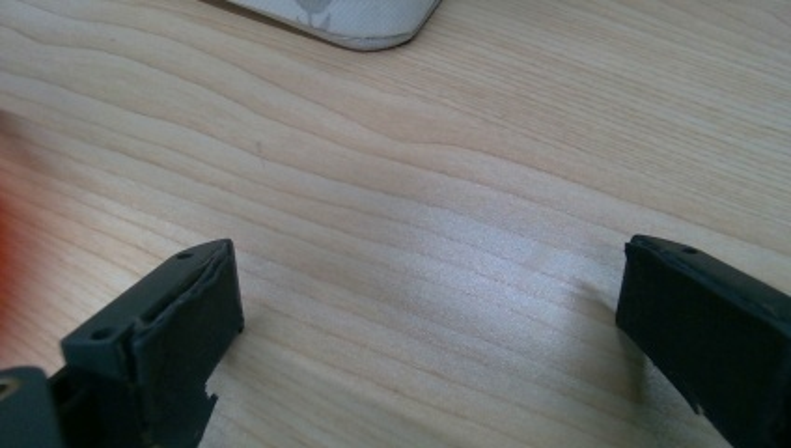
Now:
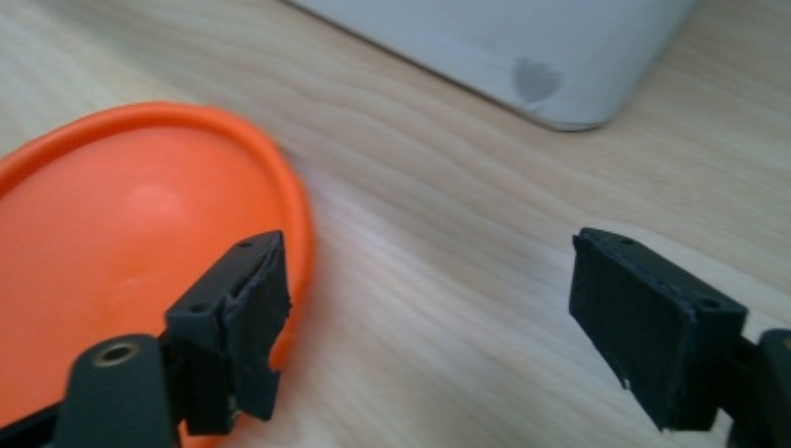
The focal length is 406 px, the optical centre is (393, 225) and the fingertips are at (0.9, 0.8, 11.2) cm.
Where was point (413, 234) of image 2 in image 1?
[170, 194]
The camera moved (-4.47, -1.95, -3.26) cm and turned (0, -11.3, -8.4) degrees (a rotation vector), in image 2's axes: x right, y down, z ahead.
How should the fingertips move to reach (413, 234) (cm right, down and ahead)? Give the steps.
Match in image 1: (170, 194)
Lens distortion: small
Without the rotation = (170, 194) rotated by (0, 11.3, 8.4) degrees = (271, 172)
Disparity in x = 271 − 413 = -142 px
Pixels from centre = 271 − 393 = -122 px
Depth = (focal length × move right − pixels from centre × move ahead) ÷ disparity = (406 × (-4.47) − (-122) × (-3.26)) ÷ (-142) = (-1814.82 − 397.72) ÷ (-142) = -2212.54 ÷ (-142) = 15.6 cm
Right of the camera = (x − centre x) × depth ÷ focal length = (413 − 393) × 15.6 ÷ 406 = 0.8 cm
Down from the camera = (y − centre y) × depth ÷ focal length = (234 − 225) × 15.6 ÷ 406 = 0.3 cm
Offset = (right, down, depth) − fingertips = (0.8, 0.3, 15.6) − (0.9, 0.8, 11.2) = (-0.1, -0.5, 4.4) cm
Between the fingers? no
